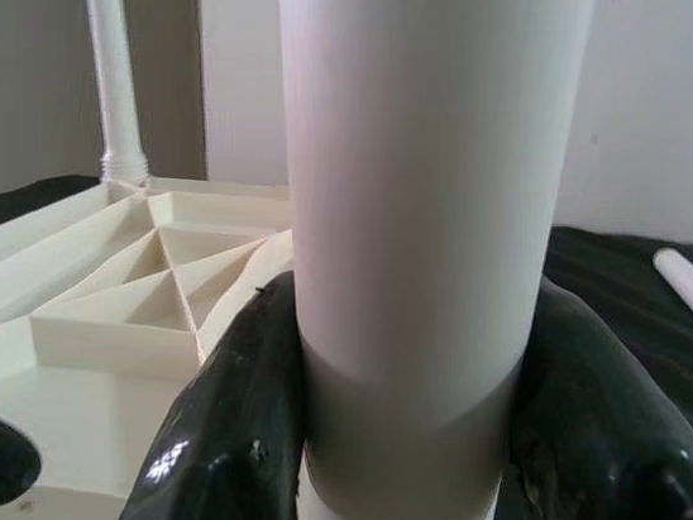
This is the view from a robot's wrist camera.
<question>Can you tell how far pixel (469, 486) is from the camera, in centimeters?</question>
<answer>7.5 cm</answer>
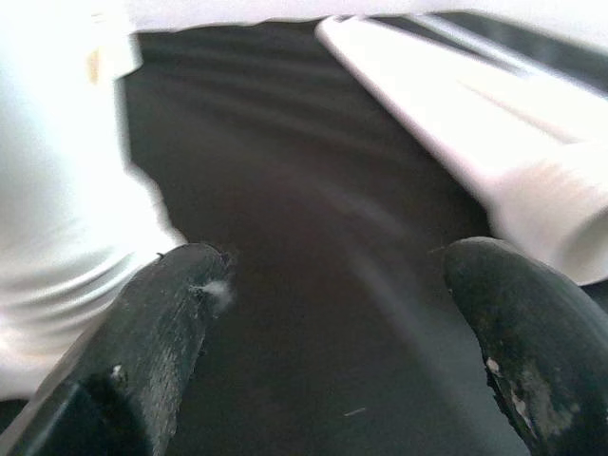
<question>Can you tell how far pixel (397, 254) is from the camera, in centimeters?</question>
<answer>19.3 cm</answer>
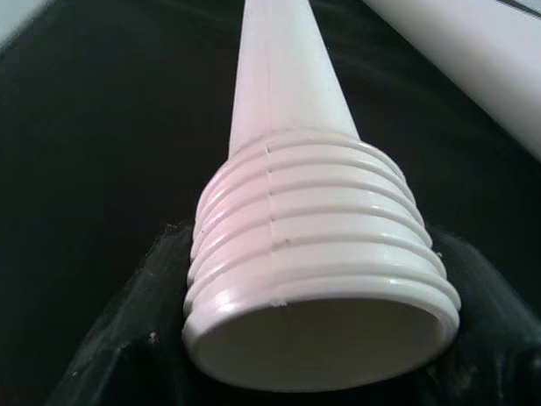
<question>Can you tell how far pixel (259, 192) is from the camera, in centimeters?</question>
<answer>6.1 cm</answer>
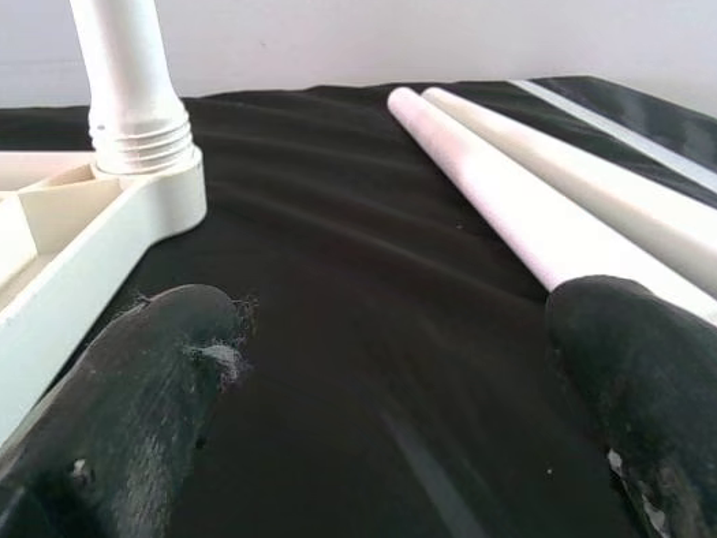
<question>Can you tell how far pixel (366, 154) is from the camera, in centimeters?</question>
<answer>41.0 cm</answer>
